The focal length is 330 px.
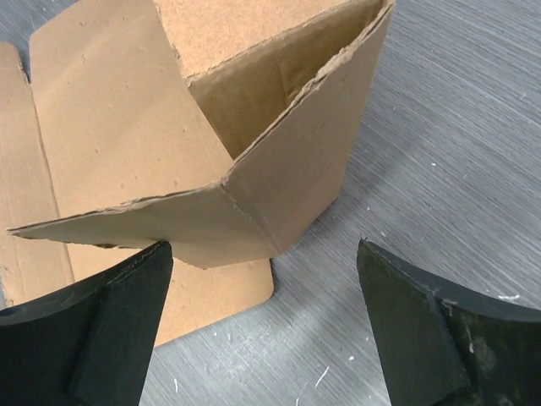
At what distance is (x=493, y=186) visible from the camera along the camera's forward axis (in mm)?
232

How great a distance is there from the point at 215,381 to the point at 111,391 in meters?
0.177

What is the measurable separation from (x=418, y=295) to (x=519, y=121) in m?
0.223

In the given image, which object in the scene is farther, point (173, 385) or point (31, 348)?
point (173, 385)

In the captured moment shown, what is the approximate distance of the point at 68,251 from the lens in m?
0.302

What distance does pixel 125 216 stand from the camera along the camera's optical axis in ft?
0.346

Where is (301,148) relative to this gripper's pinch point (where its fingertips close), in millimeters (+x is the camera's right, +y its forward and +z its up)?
(15, -30, 39)

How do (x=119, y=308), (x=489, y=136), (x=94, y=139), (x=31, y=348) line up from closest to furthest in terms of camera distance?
(x=31, y=348), (x=119, y=308), (x=489, y=136), (x=94, y=139)

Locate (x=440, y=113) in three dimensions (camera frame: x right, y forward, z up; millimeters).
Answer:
(133, 251, 71)

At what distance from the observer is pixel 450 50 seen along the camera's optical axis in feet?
0.848

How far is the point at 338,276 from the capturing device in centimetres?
24.5

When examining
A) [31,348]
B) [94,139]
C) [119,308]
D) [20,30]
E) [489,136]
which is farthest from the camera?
[20,30]

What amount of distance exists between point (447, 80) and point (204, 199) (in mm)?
240

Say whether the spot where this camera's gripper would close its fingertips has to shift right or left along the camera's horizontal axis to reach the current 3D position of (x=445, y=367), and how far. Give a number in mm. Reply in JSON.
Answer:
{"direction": "right", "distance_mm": 43}

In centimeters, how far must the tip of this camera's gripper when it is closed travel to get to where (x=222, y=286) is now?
12.5

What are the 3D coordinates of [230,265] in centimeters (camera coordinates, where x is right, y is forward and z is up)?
(-2.8, 26.2, -4.6)

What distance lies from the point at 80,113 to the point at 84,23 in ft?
0.358

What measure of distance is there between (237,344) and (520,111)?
270mm

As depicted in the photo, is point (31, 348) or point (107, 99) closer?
point (31, 348)

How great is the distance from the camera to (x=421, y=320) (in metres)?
0.087

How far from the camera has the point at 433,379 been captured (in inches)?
3.20

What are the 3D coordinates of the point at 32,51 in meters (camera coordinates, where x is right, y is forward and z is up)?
(-0.260, 0.366, 0.173)

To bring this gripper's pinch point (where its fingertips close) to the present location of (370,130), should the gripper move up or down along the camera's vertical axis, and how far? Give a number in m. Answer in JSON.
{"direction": "up", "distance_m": 0.078}

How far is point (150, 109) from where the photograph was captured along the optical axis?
1.027 feet

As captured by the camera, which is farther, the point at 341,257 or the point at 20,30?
the point at 20,30

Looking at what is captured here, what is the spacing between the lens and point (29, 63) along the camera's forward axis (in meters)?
0.364

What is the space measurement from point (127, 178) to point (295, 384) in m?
0.223
